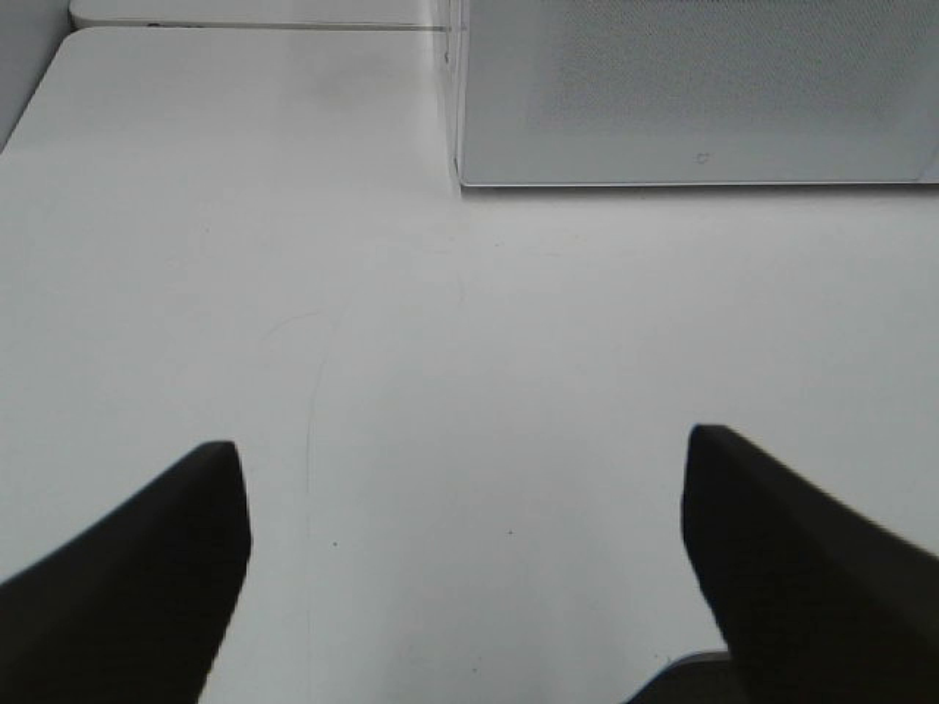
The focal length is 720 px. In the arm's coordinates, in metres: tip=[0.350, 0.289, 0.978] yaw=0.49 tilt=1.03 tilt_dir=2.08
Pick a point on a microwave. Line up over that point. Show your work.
Microwave: pixel (572, 91)
Spot straight below the gripper: below the image
Offset right in the image ≈ 0.069 m
Offset up in the image ≈ 0.367 m
Image right, in the arm's axes = (cos(yaw), sin(yaw)) = (cos(0.49), sin(0.49)) = (0.882, 0.471)
Image up, in the arm's axes = (-sin(yaw), cos(yaw)) = (-0.471, 0.882)
Move = offset right × image right + offset up × image up = 0.069 × (0.882, 0.471) + 0.367 × (-0.471, 0.882) = (-0.112, 0.356) m
Target = tip + move = (0.350, 0.289) + (-0.112, 0.356) = (0.238, 0.645) m
Length of the move = √((-0.112)² + 0.356²) = 0.373 m
Lined up to begin with (within 0.02 m)? 0.373 ≥ 0.02, so no
